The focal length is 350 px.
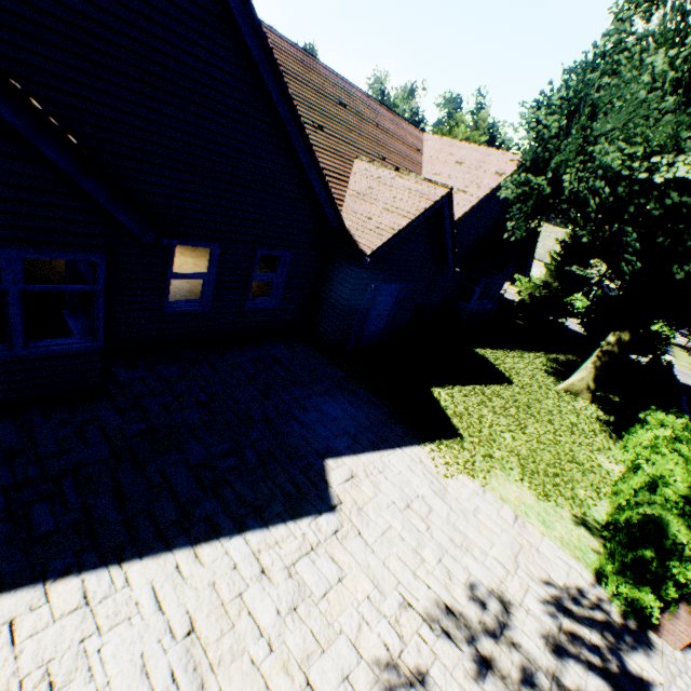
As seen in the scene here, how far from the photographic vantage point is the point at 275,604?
421 cm

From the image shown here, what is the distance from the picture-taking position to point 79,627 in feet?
11.4

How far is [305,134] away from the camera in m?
7.09

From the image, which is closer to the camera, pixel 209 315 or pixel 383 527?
pixel 383 527

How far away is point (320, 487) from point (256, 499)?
1120 mm

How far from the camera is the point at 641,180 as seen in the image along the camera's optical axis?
801 cm

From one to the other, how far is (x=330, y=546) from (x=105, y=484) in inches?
130

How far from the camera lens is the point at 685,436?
8945 millimetres

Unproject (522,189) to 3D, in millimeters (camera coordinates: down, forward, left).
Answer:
(-5525, 12234, -6251)

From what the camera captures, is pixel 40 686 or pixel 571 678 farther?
pixel 571 678

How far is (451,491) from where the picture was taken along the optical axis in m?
6.93

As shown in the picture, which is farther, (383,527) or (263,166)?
(263,166)

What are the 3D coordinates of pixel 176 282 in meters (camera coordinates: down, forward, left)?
(-2.07, 11.30, 5.53)

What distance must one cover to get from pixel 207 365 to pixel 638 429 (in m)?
12.7

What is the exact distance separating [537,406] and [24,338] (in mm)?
13346

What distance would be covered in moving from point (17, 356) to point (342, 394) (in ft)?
19.9

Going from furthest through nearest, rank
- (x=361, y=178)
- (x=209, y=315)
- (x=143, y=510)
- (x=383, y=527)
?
1. (x=361, y=178)
2. (x=209, y=315)
3. (x=383, y=527)
4. (x=143, y=510)

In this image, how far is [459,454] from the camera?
805cm

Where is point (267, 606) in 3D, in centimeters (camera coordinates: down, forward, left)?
(314, 416, 94)

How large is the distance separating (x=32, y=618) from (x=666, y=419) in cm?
1337

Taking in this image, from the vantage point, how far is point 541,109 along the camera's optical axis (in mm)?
11961

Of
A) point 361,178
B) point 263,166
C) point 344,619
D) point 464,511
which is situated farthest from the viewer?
point 361,178

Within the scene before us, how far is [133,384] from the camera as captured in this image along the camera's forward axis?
665cm
